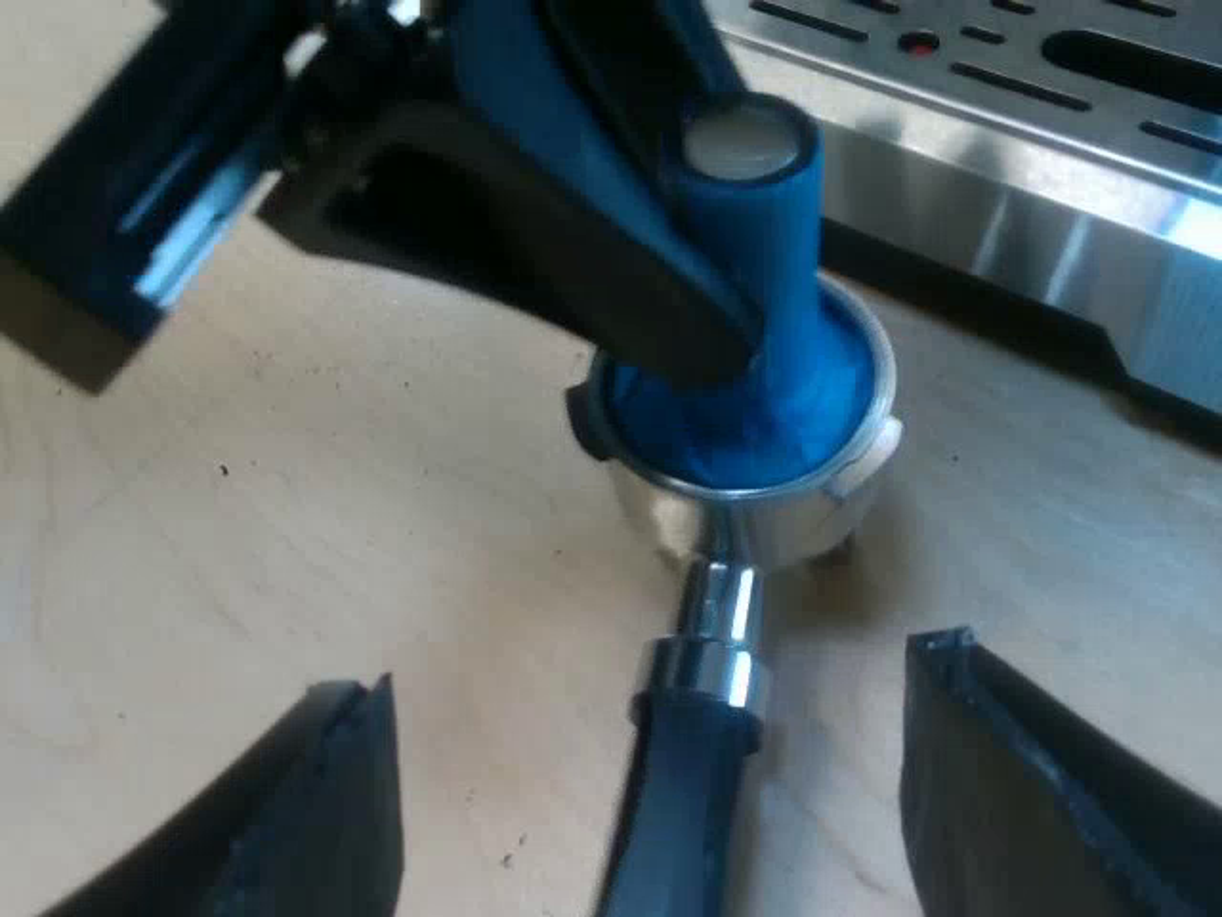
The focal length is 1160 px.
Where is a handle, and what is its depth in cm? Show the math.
Location: (697, 740)
Opposite edges: (623, 800), (730, 821)
Size in the image = √((730 - 623)² + (821 - 800)²) = 109 px
Physical size ≈ 2.0 cm
Depth = focal length · physical size / size in the image = 1160 · 2.0 / 109 = 21.3 cm
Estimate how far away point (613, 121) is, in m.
0.206
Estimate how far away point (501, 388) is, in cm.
32.2
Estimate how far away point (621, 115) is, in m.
0.205
